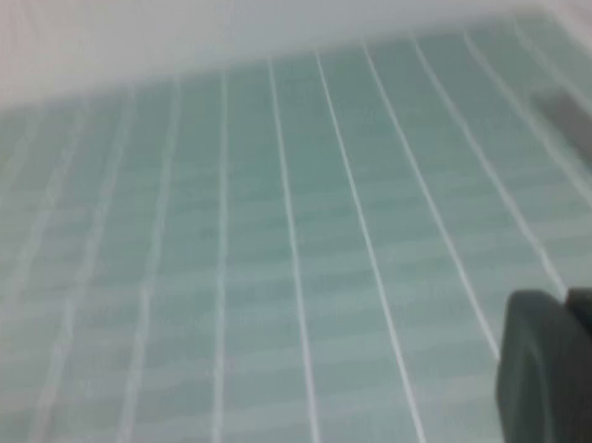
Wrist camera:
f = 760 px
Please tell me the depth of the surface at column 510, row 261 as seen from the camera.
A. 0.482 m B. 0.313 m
A

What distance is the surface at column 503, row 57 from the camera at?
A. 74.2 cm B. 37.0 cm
A

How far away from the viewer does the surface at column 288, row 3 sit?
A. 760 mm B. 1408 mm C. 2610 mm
A

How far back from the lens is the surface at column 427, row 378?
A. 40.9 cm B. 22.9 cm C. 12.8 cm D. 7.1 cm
A

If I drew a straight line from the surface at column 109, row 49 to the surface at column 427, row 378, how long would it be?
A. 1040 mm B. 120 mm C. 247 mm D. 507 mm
D

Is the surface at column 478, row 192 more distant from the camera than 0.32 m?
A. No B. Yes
B

